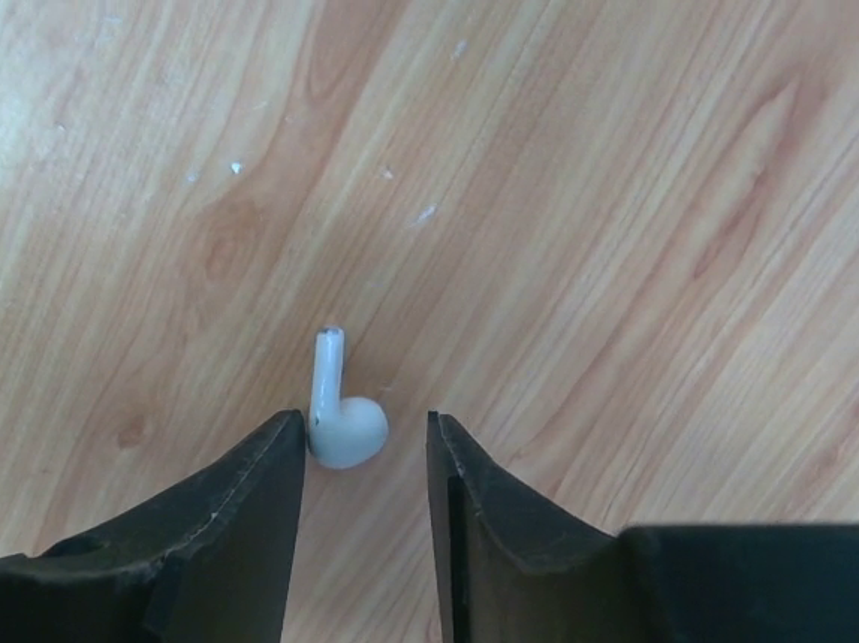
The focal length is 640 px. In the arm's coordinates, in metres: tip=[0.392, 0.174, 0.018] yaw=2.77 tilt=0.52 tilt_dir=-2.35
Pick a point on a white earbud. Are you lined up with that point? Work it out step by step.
White earbud: pixel (349, 426)
Going straight down, the gripper lands at: (362, 431)
Offset right in the picture ≈ -0.004 m
Offset up in the picture ≈ 0.002 m
Picture right, in the arm's axes = (cos(yaw), sin(yaw)) = (cos(2.77), sin(2.77)) = (-0.932, 0.363)
Picture up, in the arm's axes = (-sin(yaw), cos(yaw)) = (-0.363, -0.932)
Move = offset right × picture right + offset up × picture up = -0.004 × (-0.932, 0.363) + 0.002 × (-0.363, -0.932) = (0.003, -0.003) m
Goal = tip + move = (0.392, 0.174) + (0.003, -0.003) = (0.395, 0.171) m
Distance to move = √(0.003² + (-0.003)²) = 0.004 m
Lined up (within 0.02 m)? 0.004 < 0.02, so yes
